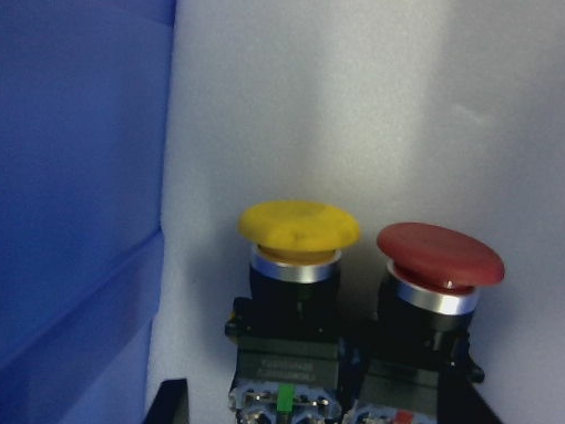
[request] Tap the yellow-capped button at <294, 230> on its left side, camera view. Does the yellow-capped button at <294, 230> end up closer or farther, relative to the red-capped button at <433, 256>?
[reply] Closer.
[request] Tracing a straight line with your finger from the red-capped button at <433, 256> toward the yellow-capped button at <294, 230>, do you move right or left?
[reply] Left.
